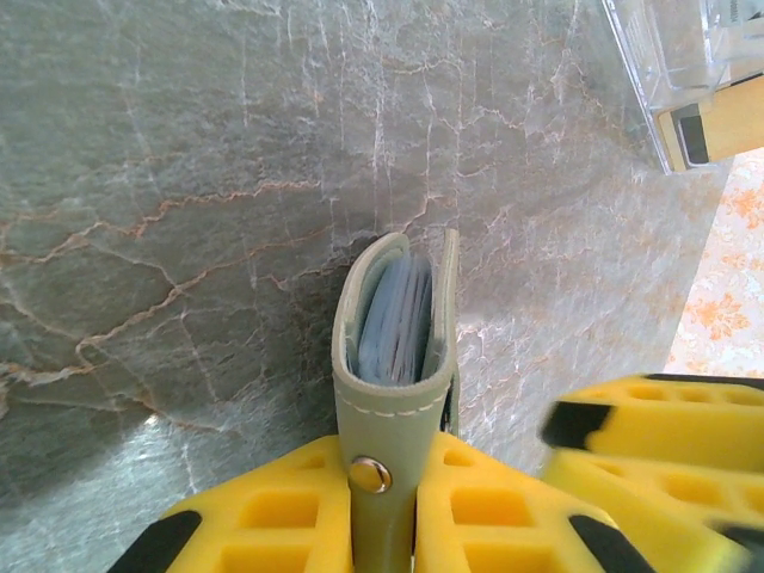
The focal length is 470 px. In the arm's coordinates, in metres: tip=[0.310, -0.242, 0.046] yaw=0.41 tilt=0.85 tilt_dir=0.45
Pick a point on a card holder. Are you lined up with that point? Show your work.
Card holder: pixel (399, 269)
Going straight down, the gripper lands at: (276, 393)
Offset right in the picture ≈ 0.027 m
Offset up in the picture ≈ 0.029 m
Picture right, in the arm's axes = (cos(yaw), sin(yaw)) = (cos(0.41), sin(0.41)) = (0.917, 0.399)
Picture up, in the arm's axes = (-sin(yaw), cos(yaw)) = (-0.399, 0.917)
Move = offset right × picture right + offset up × picture up = 0.027 × (0.917, 0.399) + 0.029 × (-0.399, 0.917) = (0.013, 0.037) m
Target = tip + move = (0.310, -0.242) + (0.013, 0.037) = (0.323, -0.205) m
Length of the move = √(0.013² + 0.037²) = 0.039 m
Lined up (within 0.02 m)? 0.039 ≥ 0.02, so no
